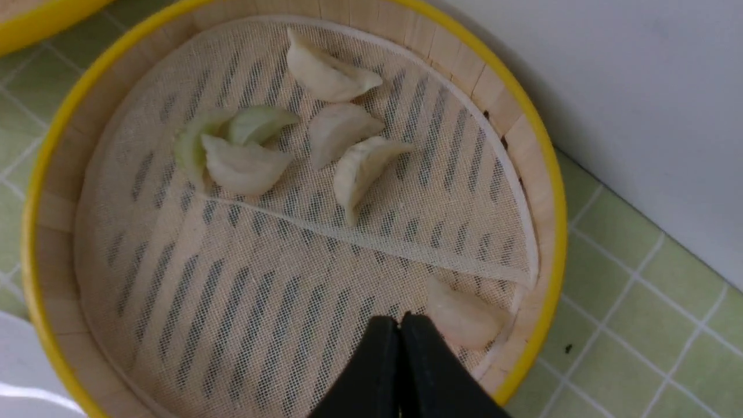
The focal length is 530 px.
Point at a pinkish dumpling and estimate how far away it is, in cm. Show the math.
Location: (464, 316)
Edge pixels: (426, 302), (497, 336)
Apparent span = √((497 - 426)² + (336 - 302)²) = 79 px
Actual span ≈ 4.0 cm
Distance from the camera = focal length × actual span / apparent span = 530 × 4.0 / 79 = 26.8 cm
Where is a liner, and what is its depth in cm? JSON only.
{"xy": [371, 244], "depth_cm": 28.4}
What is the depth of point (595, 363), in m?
0.310
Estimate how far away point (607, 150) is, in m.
0.315
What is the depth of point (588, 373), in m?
0.308
